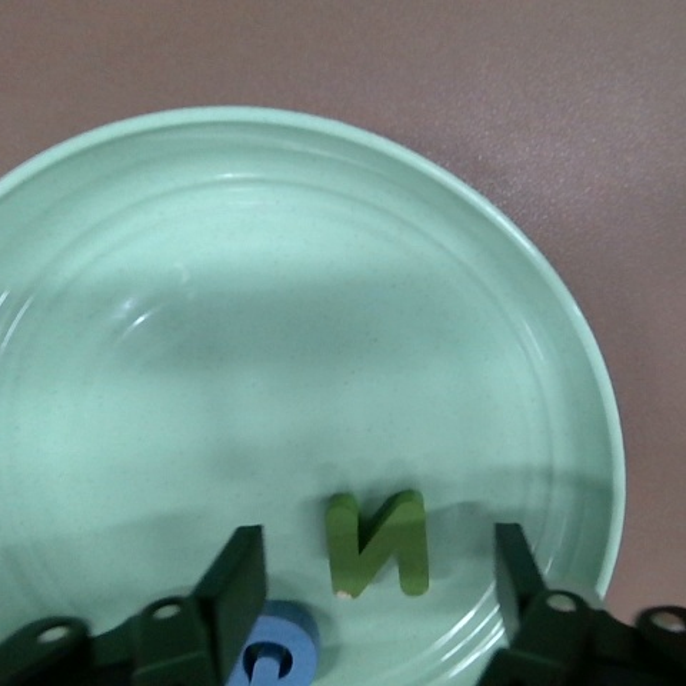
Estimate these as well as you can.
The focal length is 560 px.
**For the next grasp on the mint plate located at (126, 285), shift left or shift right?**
left

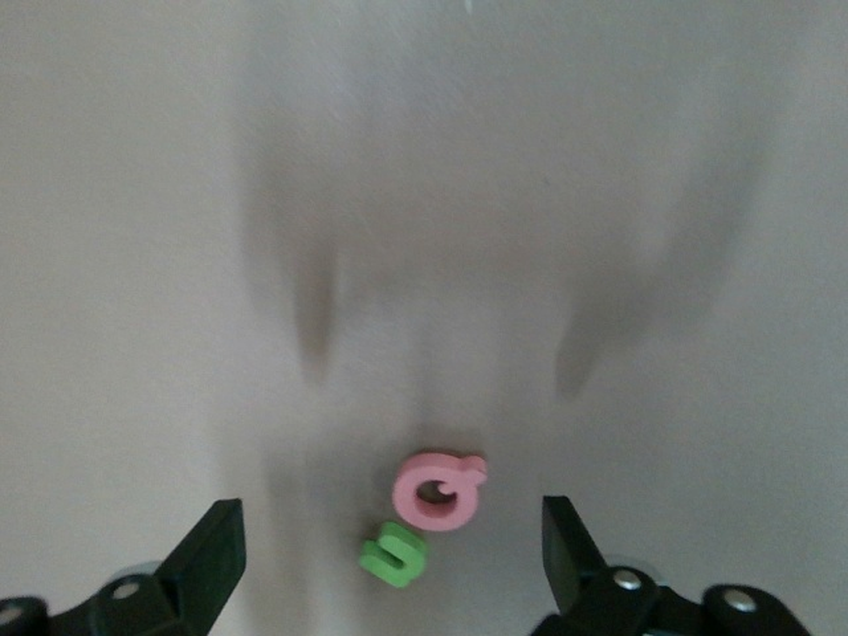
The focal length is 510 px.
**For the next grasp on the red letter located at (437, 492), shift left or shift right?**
right

